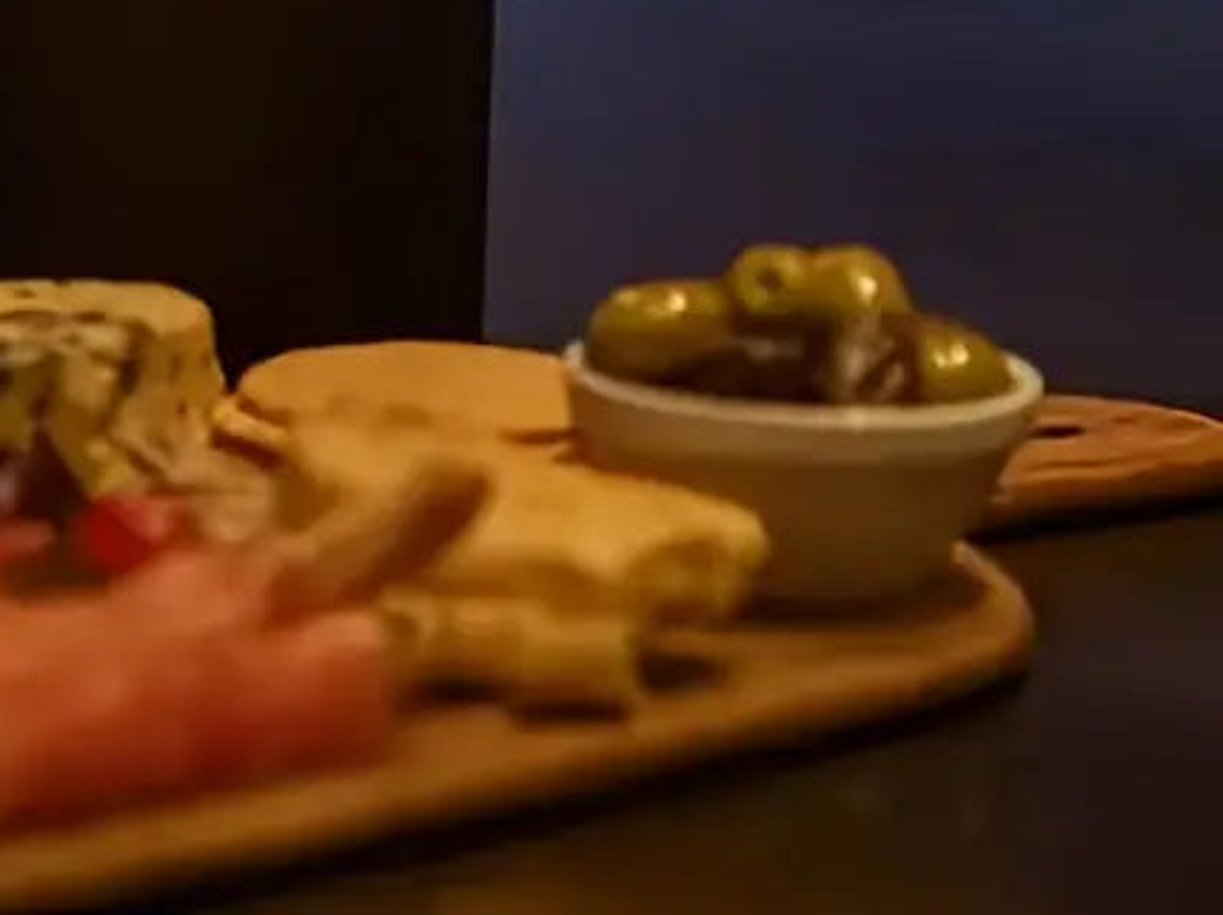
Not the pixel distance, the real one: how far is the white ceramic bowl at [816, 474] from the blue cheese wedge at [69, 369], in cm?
Approximately 15 cm.
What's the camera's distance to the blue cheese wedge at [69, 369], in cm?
Maybe 141 cm.
